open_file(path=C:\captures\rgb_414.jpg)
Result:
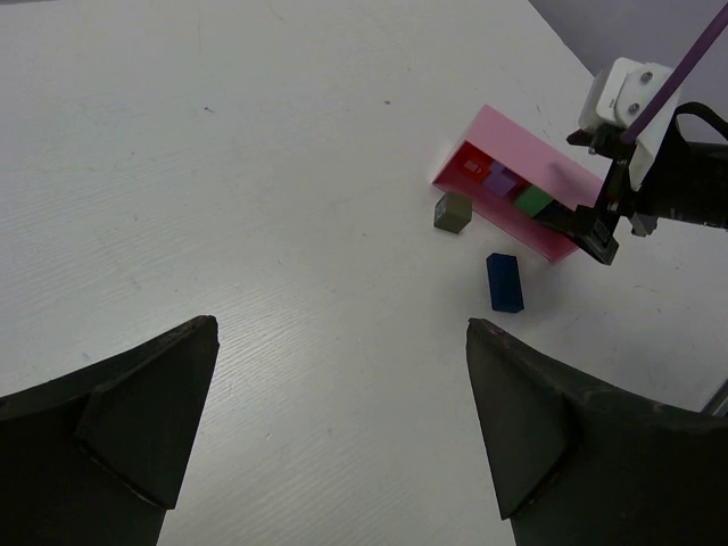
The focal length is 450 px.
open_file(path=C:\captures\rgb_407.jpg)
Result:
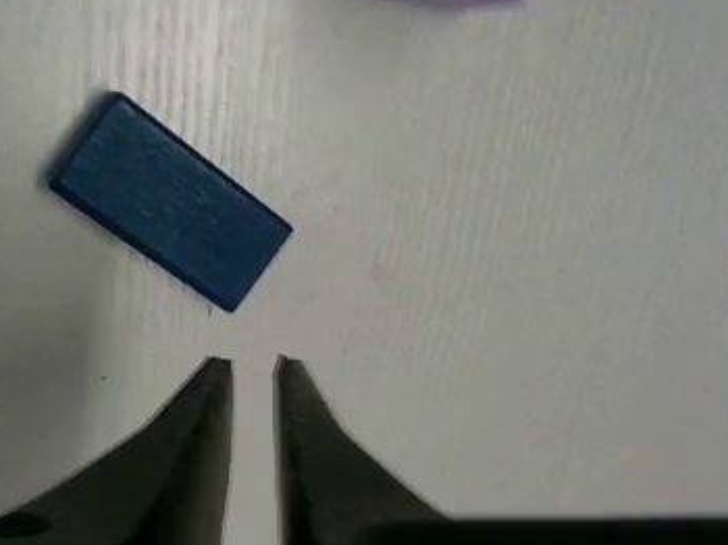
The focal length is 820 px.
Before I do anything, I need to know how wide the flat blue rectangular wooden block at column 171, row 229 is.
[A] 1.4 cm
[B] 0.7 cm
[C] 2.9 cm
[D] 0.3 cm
[C] 2.9 cm
